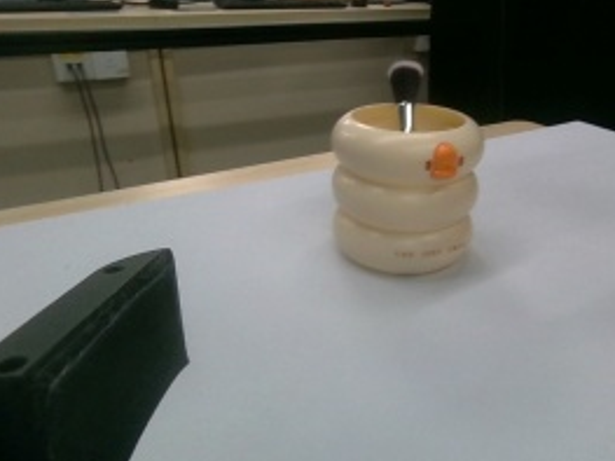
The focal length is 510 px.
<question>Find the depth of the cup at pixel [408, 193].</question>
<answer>The camera is 310 mm from the cup at pixel [408, 193].</answer>
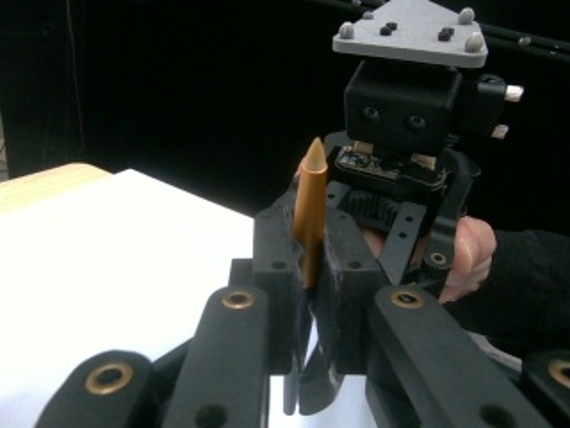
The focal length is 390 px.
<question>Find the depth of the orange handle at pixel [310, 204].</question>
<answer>The camera is 90 mm from the orange handle at pixel [310, 204].</answer>
